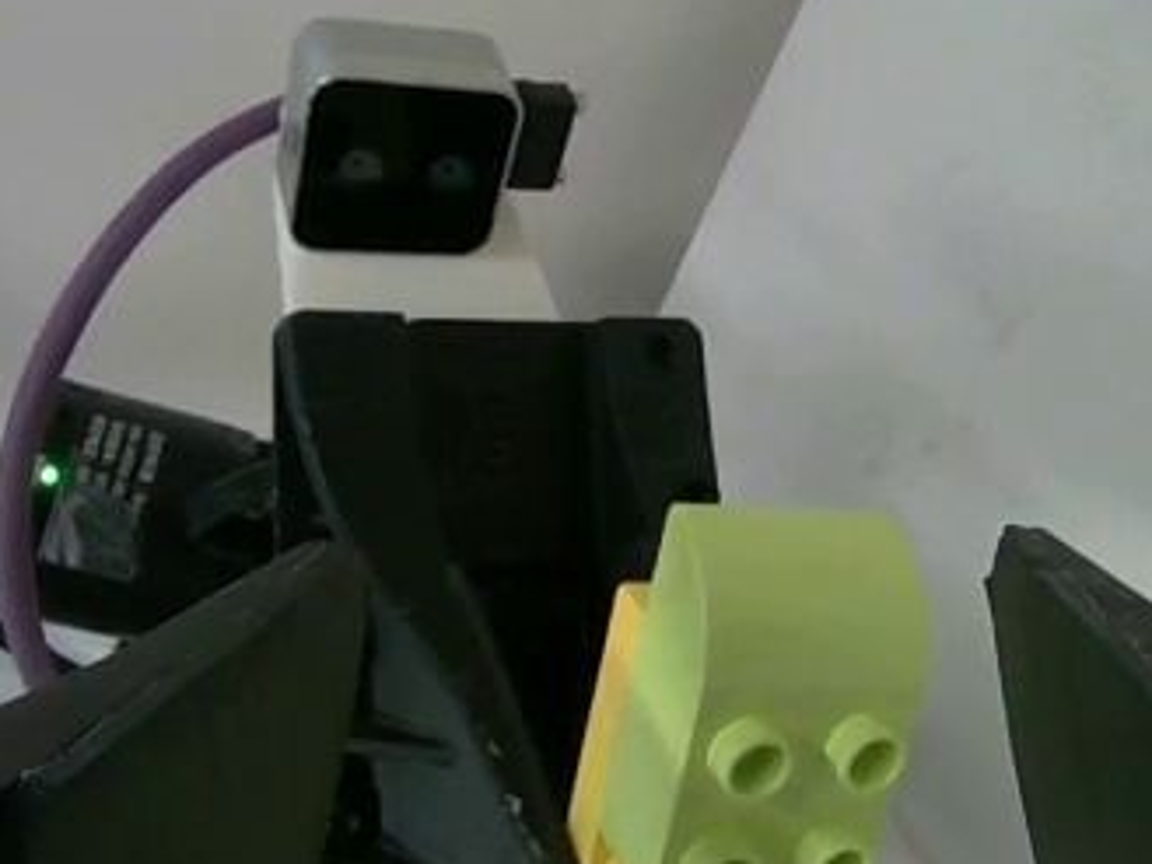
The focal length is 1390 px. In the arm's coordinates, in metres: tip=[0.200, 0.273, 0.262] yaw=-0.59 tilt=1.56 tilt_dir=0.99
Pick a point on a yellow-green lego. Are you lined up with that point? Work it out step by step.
Yellow-green lego: pixel (775, 687)
Spot straight below the gripper: (881, 632)
Error right in the image ≈ -0.010 m
Error up in the image ≈ -0.004 m
Image right, in the arm's axes = (cos(yaw), sin(yaw)) = (cos(-0.59), sin(-0.59)) = (0.831, -0.556)
Image up, in the arm's axes = (-sin(yaw), cos(yaw)) = (0.556, 0.831)
Move = error right · image right + error up · image up = -0.010 · (0.831, -0.556) + (-0.004) · (0.556, 0.831) = (-0.011, 0.002) m
New position = tip + move = (0.200, 0.273) + (-0.011, 0.002) = (0.189, 0.275) m
Length of the move = √((-0.011)² + 0.002²) = 0.011 m
Lined up (within 0.02 m)? 0.011 < 0.02, so yes
